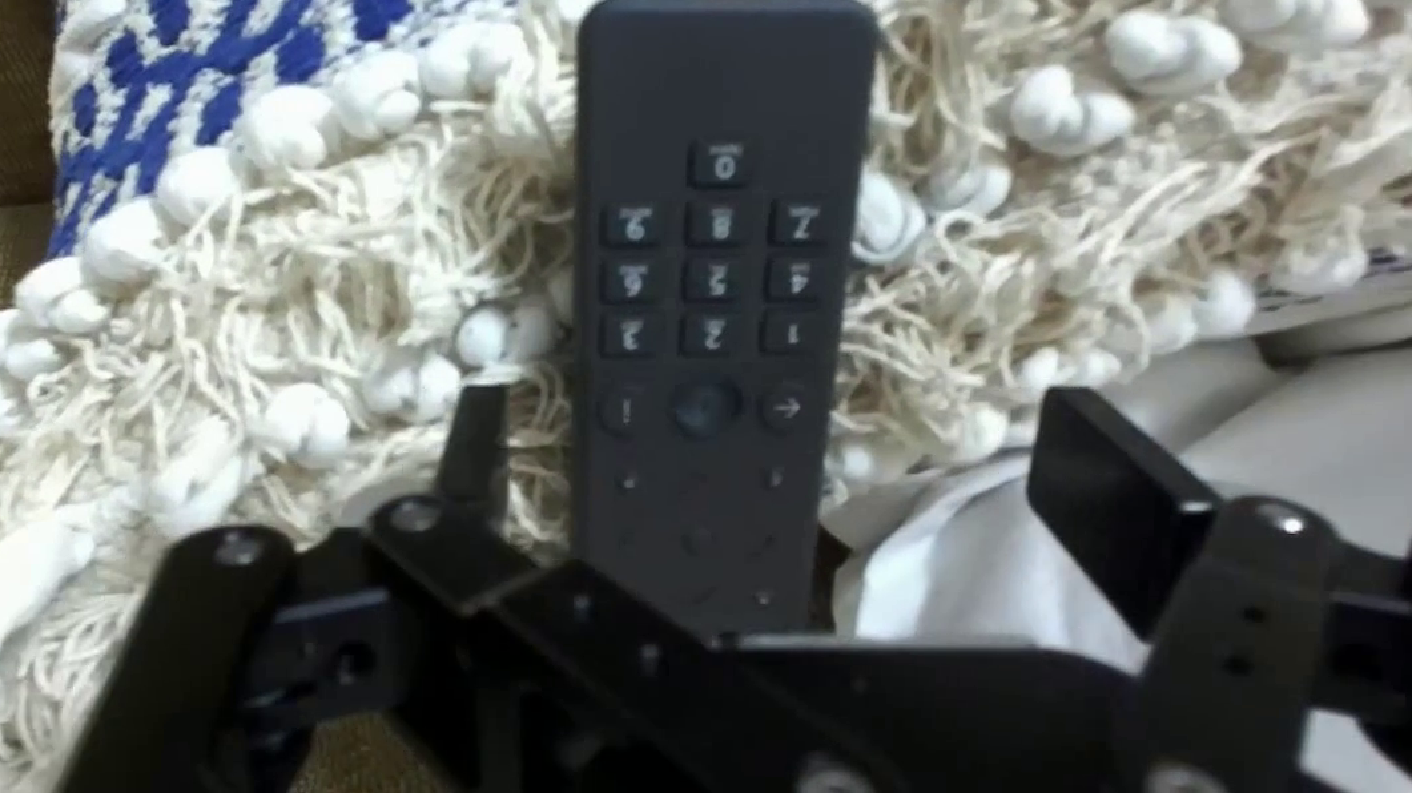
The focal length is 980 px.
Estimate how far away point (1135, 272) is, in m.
0.17
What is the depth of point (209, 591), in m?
0.10
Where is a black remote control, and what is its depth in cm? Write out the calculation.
Location: (724, 79)
Endpoints: (577, 313), (841, 316)
Span in the image = √((841 − 577)² + (316 − 313)²) = 264 px
Real span ≈ 4.3 cm
Distance from the camera = focal length × real span ÷ span in the image = 980 × 4.3 ÷ 264 = 16.0 cm
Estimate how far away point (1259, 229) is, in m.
0.17
